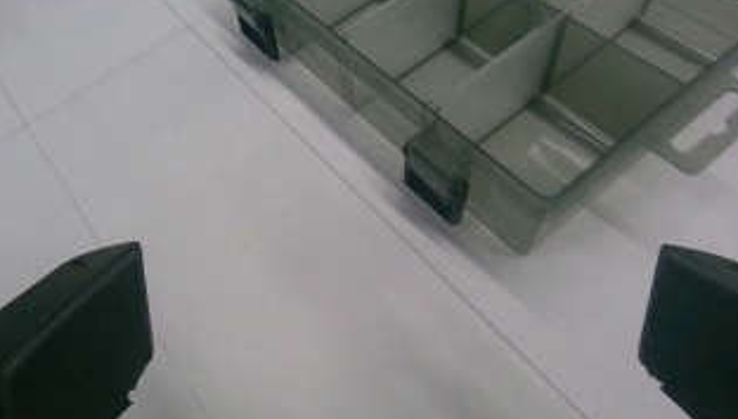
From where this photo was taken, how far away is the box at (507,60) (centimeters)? 18.0 centimeters
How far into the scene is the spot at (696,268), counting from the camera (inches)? 3.2 inches
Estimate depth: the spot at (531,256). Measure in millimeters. 185 millimeters
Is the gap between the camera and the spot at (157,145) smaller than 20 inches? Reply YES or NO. YES
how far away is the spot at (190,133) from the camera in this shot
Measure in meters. 0.227 meters
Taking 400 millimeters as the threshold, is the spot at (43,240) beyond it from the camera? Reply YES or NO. NO
